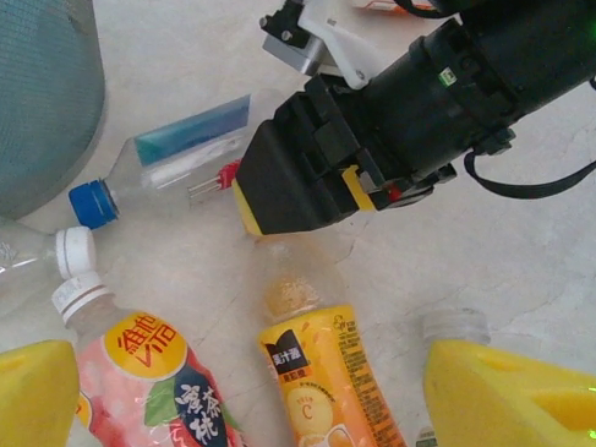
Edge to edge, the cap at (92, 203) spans 2.3 centimeters.
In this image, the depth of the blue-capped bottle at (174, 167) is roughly 32.5 centimeters.
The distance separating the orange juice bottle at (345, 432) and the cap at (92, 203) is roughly 19.9 centimeters.
